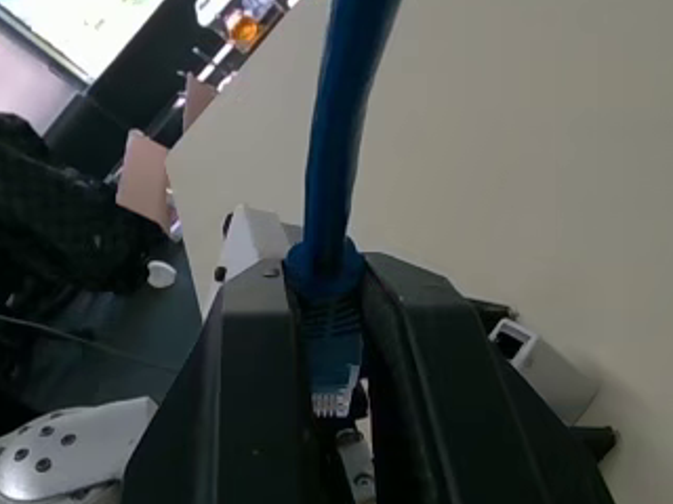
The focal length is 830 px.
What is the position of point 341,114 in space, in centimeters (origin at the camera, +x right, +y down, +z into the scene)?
(0.0, -1.2, 7.3)

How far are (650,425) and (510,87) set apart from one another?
20.7cm

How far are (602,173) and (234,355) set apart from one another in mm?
297

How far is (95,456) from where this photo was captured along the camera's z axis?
0.274m

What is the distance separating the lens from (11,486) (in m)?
0.271

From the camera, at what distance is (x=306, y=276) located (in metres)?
0.093

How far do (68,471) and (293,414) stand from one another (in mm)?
231

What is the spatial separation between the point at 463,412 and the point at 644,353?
234mm

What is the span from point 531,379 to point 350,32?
0.783ft

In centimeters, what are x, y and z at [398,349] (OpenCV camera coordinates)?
(0.5, 0.9, 7.5)

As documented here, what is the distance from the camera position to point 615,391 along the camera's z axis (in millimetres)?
284

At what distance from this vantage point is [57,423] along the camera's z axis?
0.941 ft

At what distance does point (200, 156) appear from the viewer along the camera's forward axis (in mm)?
783

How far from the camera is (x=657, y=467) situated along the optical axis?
0.259 m

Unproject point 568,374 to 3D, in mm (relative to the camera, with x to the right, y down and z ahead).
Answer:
(76, 40, 287)

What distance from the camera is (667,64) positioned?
349 millimetres

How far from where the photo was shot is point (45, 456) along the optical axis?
27.6 centimetres

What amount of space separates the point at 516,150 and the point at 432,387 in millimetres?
335
